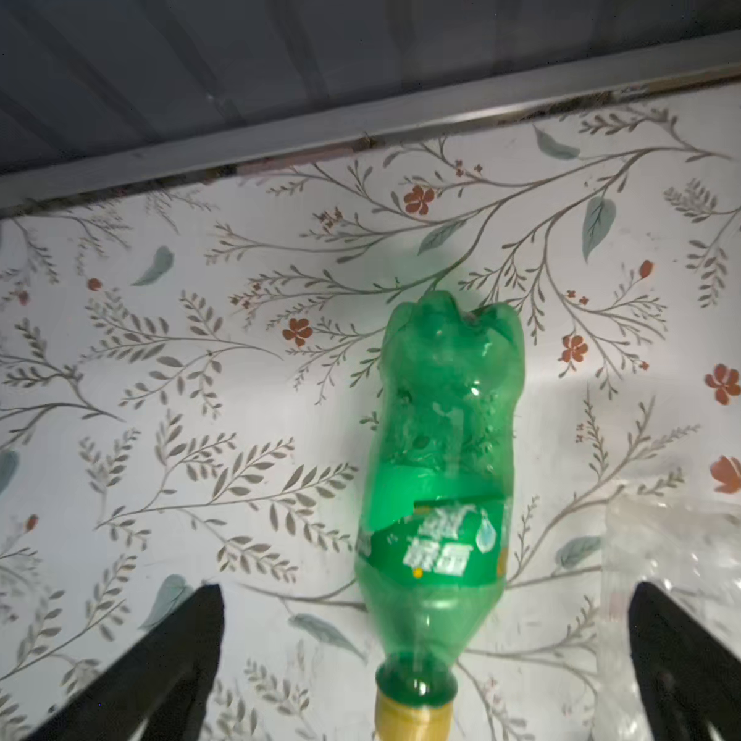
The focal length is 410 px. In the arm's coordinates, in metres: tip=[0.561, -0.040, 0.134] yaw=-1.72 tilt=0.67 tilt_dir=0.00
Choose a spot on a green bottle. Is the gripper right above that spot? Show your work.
Green bottle: at (433, 533)
Going straight down, the gripper lands at: (435, 564)
Error right in the picture ≈ 0.000 m
Error up in the picture ≈ 0.009 m
Picture right, in the arm's axes = (cos(yaw), sin(yaw)) = (cos(-1.72), sin(-1.72)) = (-0.149, -0.989)
Picture up, in the arm's axes = (-sin(yaw), cos(yaw)) = (0.989, -0.149)
Move = error right * picture right + error up * picture up = 0.000 * (-0.149, -0.989) + 0.009 * (0.989, -0.149) = (0.009, -0.001) m
Target = tip + move = (0.561, -0.040) + (0.009, -0.001) = (0.570, -0.041) m
Length of the move = sqrt(0.009^2 + (-0.001)^2) = 0.009 m
Lined up (within 0.02 m)? 0.009 < 0.02, so yes
